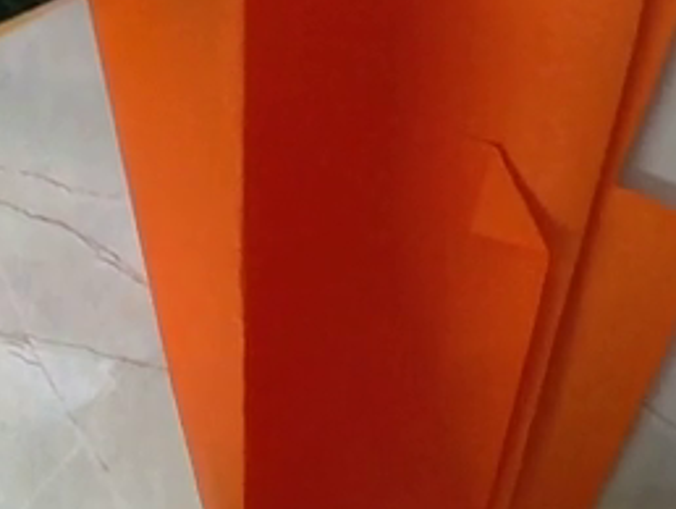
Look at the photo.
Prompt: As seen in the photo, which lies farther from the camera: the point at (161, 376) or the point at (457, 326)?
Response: The point at (161, 376)

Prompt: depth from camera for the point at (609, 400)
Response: About 3 inches

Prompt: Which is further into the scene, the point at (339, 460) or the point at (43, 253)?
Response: The point at (43, 253)

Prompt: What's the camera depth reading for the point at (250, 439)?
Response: About 4 inches

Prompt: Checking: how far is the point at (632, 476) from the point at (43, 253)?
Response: About 3 inches

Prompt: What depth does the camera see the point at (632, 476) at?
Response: About 3 inches

